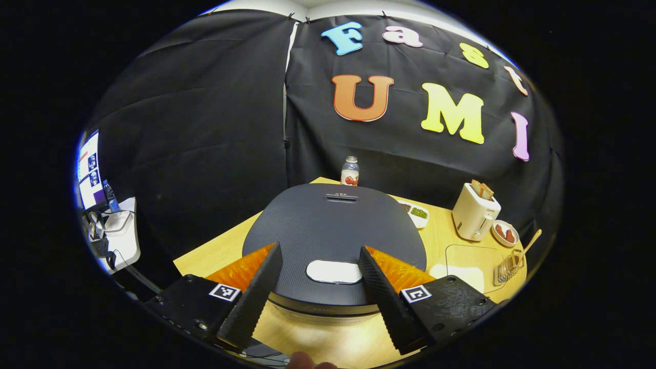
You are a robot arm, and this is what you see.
Find the distance between the point at (338, 139) and the camera. Give it in centimetres. Tell me briefly.
Answer: The point at (338, 139) is at a depth of 77 centimetres.
Looking at this photo, what's the depth of the point at (280, 87) in centimetres? Answer in a sentence.
Answer: Relative to the camera, the point at (280, 87) sits at a depth of 70 centimetres.
Guess how far the point at (374, 121) is from the lens. Give it in centimetres. Answer in a sentence.
Answer: The camera sees the point at (374, 121) at a depth of 68 centimetres.
In this image, which is closer: the point at (333, 187) or the point at (415, 76)? Answer in a sentence.
Answer: Measured from the camera, the closer of the point at (333, 187) and the point at (415, 76) is the point at (333, 187).
At what distance from the camera does the point at (270, 181) appear in centimetres? Tell me briefly.
Answer: The depth of the point at (270, 181) is 87 centimetres.
From where this photo was taken, how far away is the point at (443, 179) in centimetres? Answer in a sentence.
Answer: Relative to the camera, the point at (443, 179) sits at a depth of 62 centimetres.
